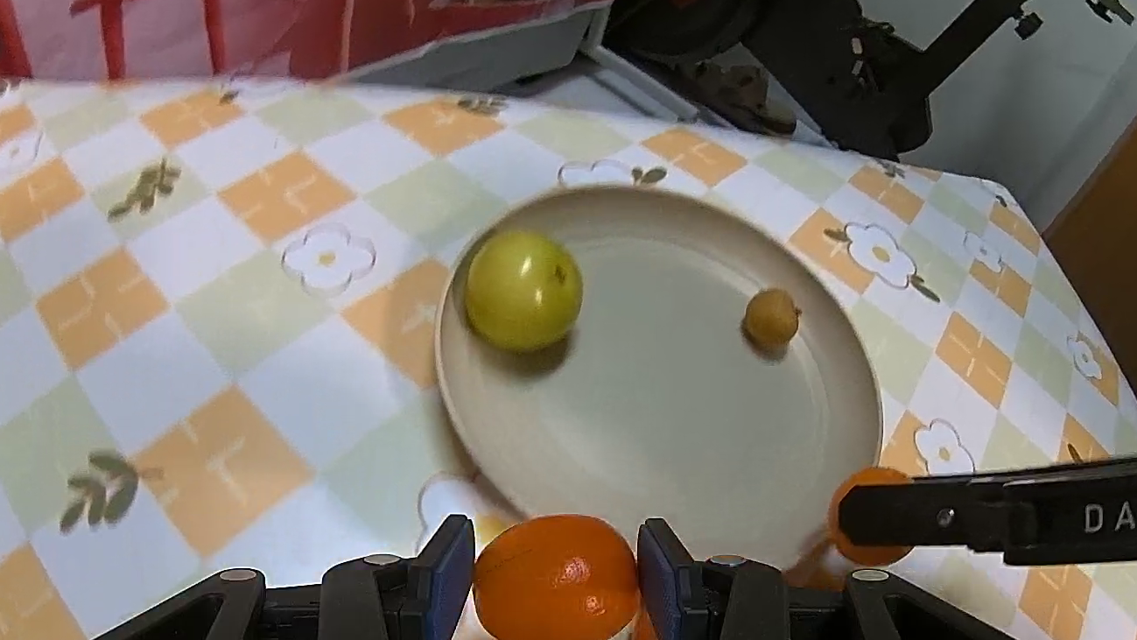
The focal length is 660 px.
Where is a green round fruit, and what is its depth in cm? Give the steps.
Position in the image: (524, 300)
Edges: (503, 351), (540, 233)
Apparent size = sqrt((540 - 503)^2 + (351 - 233)^2) = 124 px
Real size ≈ 4.9 cm
Distance from the camera = focal length * real size / apparent size = 660 * 4.9 / 124 = 26.1 cm
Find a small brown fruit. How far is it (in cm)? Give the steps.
Position in the image: (772, 318)
Edges: (751, 298), (791, 338)
Apparent size = sqrt((791 - 751)^2 + (338 - 298)^2) = 57 px
Real size ≈ 2.6 cm
Distance from the camera = focal length * real size / apparent size = 660 * 2.6 / 57 = 30.1 cm
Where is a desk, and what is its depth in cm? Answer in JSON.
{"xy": [216, 277], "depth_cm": 26.8}
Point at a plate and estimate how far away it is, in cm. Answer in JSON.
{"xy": [741, 487], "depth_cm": 26.0}
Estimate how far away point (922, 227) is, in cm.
41.4
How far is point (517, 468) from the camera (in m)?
0.240
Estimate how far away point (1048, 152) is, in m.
1.015
